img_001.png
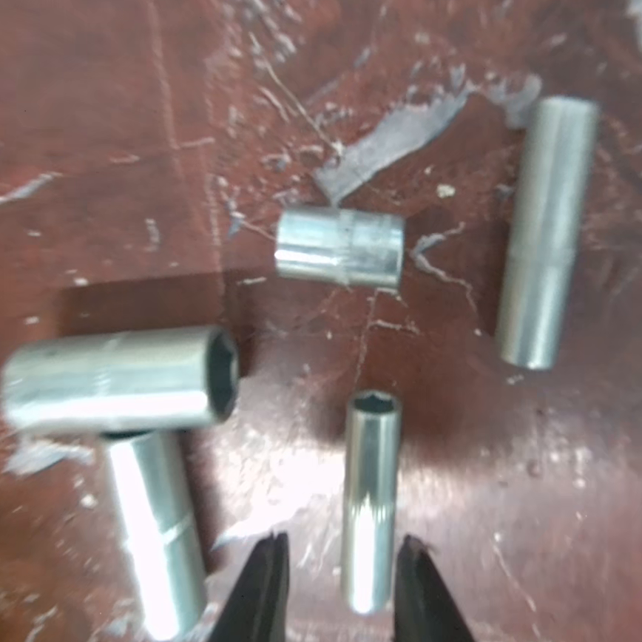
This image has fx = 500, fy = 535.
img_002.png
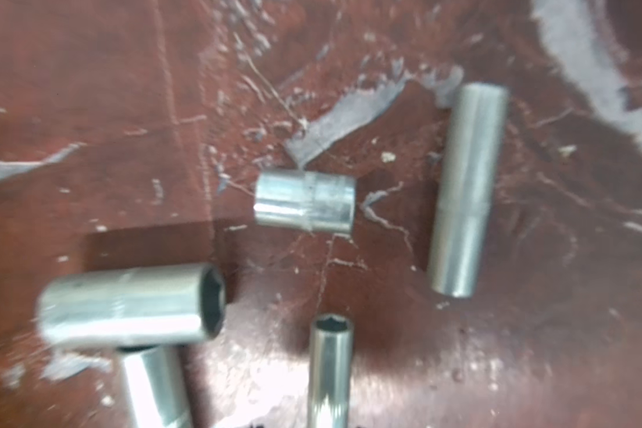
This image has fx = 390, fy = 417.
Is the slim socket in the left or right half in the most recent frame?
right
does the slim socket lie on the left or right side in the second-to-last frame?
right
